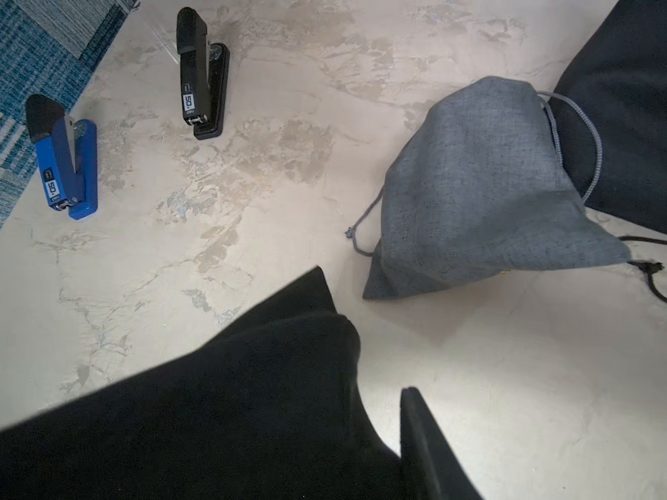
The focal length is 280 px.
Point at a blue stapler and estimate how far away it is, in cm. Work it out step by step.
Position in the image: (64, 139)
Endpoints: (54, 100), (85, 216)
Span in the image = sqrt((85 - 54)^2 + (216 - 100)^2) = 120 px
Real span ≈ 15.4 cm
Depth = focal length * real span / span in the image = 280 * 15.4 / 120 = 35.9 cm
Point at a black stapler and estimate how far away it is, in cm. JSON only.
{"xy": [203, 58], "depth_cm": 37.3}
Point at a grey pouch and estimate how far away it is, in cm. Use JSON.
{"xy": [484, 211], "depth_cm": 22.9}
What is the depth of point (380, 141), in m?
0.347
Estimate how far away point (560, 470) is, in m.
0.229
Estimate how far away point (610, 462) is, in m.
0.227
